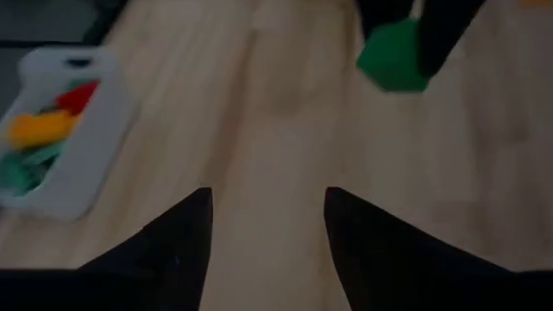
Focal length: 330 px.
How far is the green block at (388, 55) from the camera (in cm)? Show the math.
Real size ≈ 3.7 cm
Edges: (383, 26), (396, 91)
Size in the image = √((396 - 383)² + (91 - 26)²) = 66 px
Depth = focal length × real size / size in the image = 330 × 3.7 / 66 = 18.5 cm
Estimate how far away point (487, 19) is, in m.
0.422
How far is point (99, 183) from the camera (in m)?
0.387
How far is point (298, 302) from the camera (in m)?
0.285
